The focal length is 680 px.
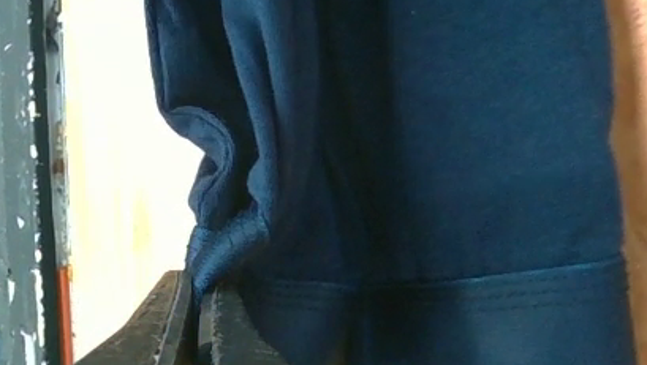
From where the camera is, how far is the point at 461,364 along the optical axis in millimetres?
178

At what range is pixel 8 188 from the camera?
38.4cm

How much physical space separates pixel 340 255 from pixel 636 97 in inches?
3.06

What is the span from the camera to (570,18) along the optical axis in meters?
0.170

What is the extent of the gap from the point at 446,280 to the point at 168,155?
0.146 metres

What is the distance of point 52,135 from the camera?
36.9 cm

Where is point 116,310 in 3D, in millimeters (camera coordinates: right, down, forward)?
(-98, 60, 307)

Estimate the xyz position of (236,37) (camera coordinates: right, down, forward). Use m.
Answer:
(-0.021, -0.035, 0.163)

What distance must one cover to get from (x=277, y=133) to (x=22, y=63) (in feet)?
0.914

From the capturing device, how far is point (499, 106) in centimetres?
17.6

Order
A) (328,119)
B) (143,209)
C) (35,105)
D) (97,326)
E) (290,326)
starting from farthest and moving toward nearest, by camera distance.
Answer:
(35,105)
(97,326)
(143,209)
(328,119)
(290,326)

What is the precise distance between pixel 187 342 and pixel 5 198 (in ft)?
1.071

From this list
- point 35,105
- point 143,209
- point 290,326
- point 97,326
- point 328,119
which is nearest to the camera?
point 290,326

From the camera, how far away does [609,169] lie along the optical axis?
163 millimetres

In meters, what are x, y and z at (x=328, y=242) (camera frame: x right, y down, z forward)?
(0.001, 0.015, 0.171)

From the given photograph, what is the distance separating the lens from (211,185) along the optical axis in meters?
0.161

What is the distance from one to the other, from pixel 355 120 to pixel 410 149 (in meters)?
0.017

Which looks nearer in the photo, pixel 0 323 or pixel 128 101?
pixel 128 101

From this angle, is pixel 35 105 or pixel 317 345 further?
pixel 35 105

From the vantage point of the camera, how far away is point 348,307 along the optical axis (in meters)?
0.176

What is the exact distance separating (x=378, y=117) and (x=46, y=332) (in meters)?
0.256

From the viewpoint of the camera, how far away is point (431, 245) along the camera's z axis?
183 millimetres

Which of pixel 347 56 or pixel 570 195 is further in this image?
pixel 347 56
